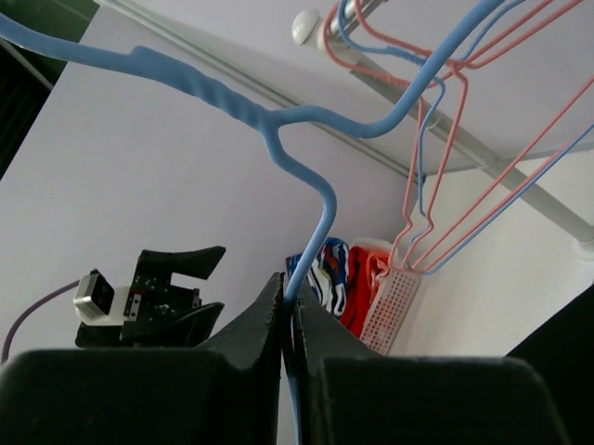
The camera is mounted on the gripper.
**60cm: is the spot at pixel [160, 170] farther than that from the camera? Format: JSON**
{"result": true}

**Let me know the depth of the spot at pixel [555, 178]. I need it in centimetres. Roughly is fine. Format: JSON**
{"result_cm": 61}

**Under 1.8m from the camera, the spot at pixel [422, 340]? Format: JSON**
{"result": true}

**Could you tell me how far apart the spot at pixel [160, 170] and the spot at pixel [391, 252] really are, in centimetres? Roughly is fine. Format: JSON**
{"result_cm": 58}

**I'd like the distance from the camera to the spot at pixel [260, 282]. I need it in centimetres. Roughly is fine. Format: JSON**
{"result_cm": 96}

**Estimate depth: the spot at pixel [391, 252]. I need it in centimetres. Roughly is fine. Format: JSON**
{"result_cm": 74}

